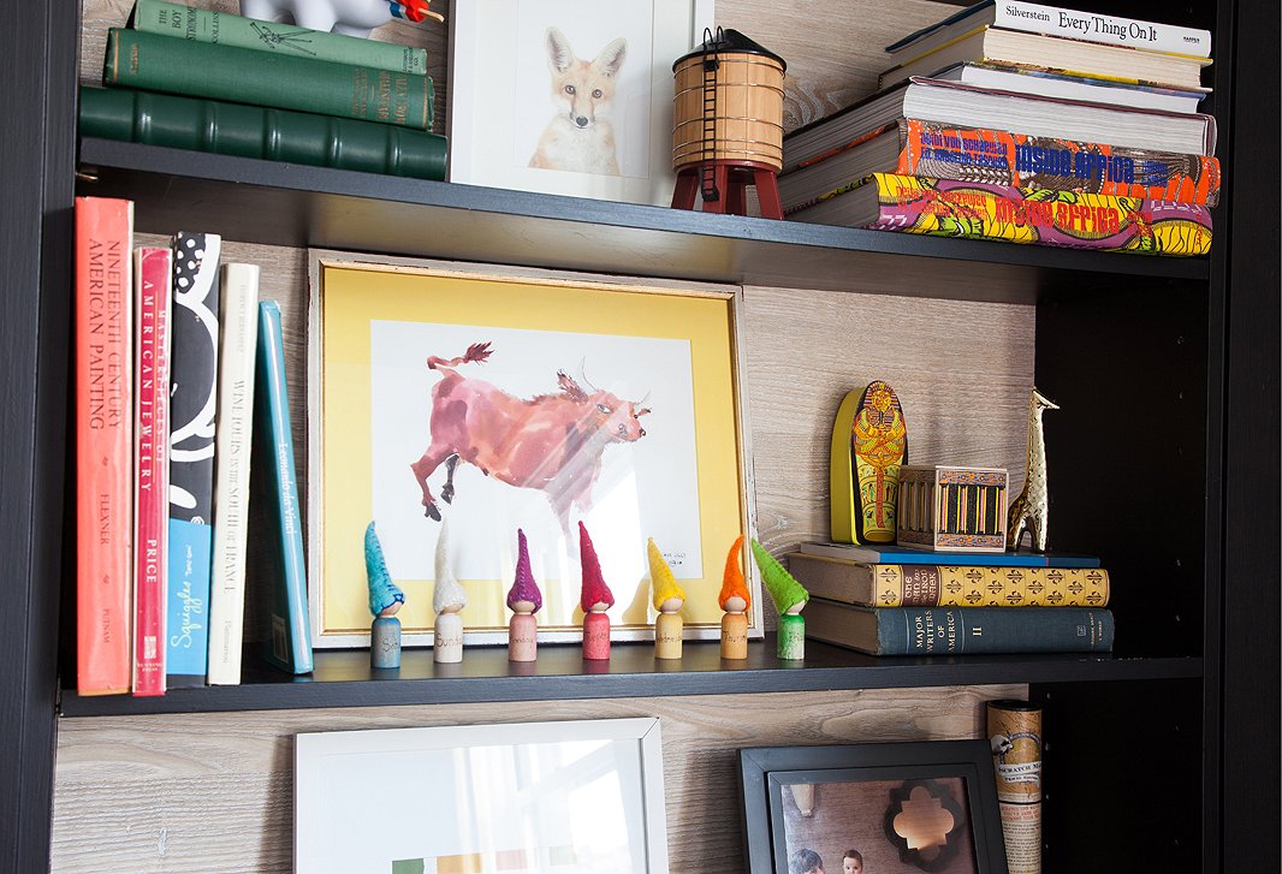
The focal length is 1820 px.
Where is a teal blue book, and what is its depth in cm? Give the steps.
Location: (278, 500)
Endpoints: (266, 299), (291, 672)
Size in the image = sqrt((291 - 266)^2 + (672 - 299)^2) = 374 px
Actual size ≈ 23.4 cm
Depth = focal length * actual size / size in the image = 1820 * 23.4 / 374 = 113.9 cm
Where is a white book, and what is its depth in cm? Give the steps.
Location: (232, 471)
Endpoints: (225, 683), (239, 265)
Size in the image = sqrt((239 - 225)^2 + (683 - 265)^2) = 418 px
Actual size ≈ 25.3 cm
Depth = focal length * actual size / size in the image = 1820 * 25.3 / 418 = 110.2 cm
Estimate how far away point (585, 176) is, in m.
1.35
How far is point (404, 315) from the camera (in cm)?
132.5
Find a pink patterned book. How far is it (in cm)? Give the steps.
Location: (153, 465)
Endpoints: (149, 693), (153, 250)
Size in the image = sqrt((153 - 149)^2 + (693 - 250)^2) = 443 px
Actual size ≈ 26.0 cm
Depth = focal length * actual size / size in the image = 1820 * 26.0 / 443 = 106.8 cm
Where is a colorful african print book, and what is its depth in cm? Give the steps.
Location: (1003, 164)
Endpoints: (783, 176), (1218, 172)
Size in the image = sqrt((1218 - 783)^2 + (176 - 172)^2) = 435 px
Actual size ≈ 31.4 cm
Depth = focal length * actual size / size in the image = 1820 * 31.4 / 435 = 131.4 cm
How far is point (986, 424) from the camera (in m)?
1.52
